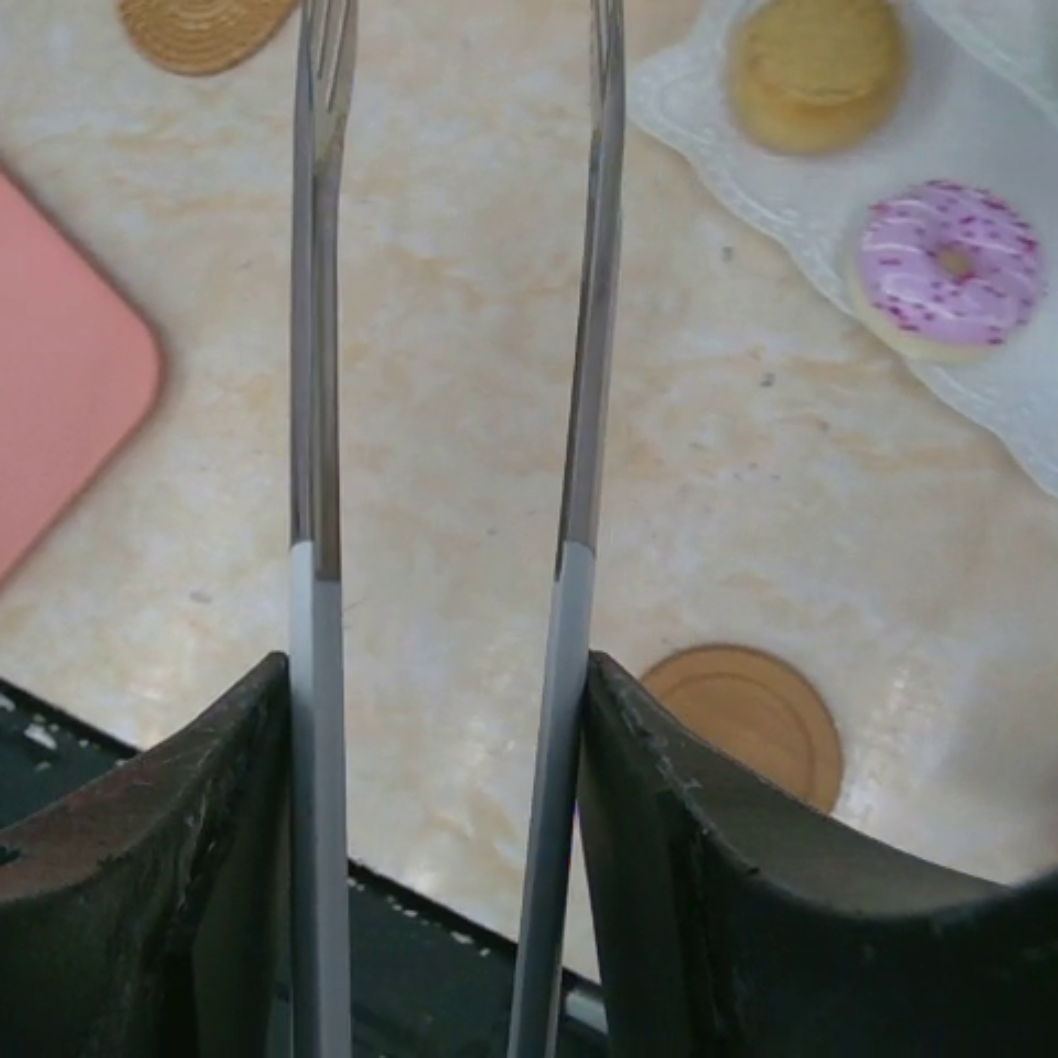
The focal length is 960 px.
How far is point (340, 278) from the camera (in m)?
0.441
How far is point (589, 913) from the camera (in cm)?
39.3
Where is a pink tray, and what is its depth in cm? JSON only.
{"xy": [3, 375], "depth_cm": 47.7}
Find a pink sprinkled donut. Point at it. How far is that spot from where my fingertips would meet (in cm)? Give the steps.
Where the fingertips would meet: at (442, 667), depth ~ 14.9 cm
Pink sprinkled donut: at (951, 258), depth ~ 34.4 cm
Forward = object depth - fingertip depth = 34.4 - 14.9 = 19.5 cm
Right of the fingertips ~ 18.0 cm
Down from the fingertips ~ -12.1 cm
Straight-line distance = sqrt(forward**2 + right**2 + down**2) = sqrt(19.5**2 + 18.0**2 + (-12.1)**2) = 29.2 cm
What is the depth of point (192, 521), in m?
0.451
